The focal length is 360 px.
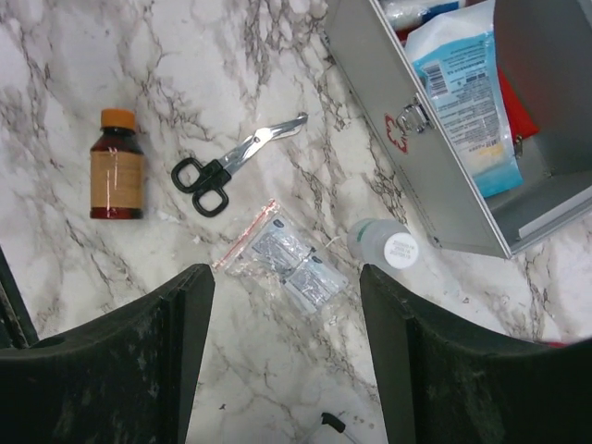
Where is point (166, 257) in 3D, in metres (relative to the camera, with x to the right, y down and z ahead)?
(-0.132, 0.033, 0.360)

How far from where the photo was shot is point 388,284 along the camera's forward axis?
0.371 feet

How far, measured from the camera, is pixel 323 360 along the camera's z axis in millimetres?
375

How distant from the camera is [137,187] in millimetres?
327

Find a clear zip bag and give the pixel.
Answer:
(288,260)

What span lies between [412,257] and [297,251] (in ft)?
0.403

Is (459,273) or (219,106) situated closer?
(219,106)

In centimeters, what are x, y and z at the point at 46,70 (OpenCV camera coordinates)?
(-24.5, -14.9, 34.8)

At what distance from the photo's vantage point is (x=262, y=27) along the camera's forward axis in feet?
1.198

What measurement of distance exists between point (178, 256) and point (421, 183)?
24.5cm

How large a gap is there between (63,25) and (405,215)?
15.34 inches

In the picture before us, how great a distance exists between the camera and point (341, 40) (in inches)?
13.02

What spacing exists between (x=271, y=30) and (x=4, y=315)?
38.7 centimetres

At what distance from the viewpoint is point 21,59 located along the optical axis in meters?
0.346

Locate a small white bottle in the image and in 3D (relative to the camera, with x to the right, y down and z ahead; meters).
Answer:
(388,244), at (0.068, 0.015, 0.277)

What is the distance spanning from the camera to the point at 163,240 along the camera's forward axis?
35.9 cm

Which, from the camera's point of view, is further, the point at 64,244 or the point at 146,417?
the point at 64,244

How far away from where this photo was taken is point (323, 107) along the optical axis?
37.2 cm

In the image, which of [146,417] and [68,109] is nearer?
[146,417]
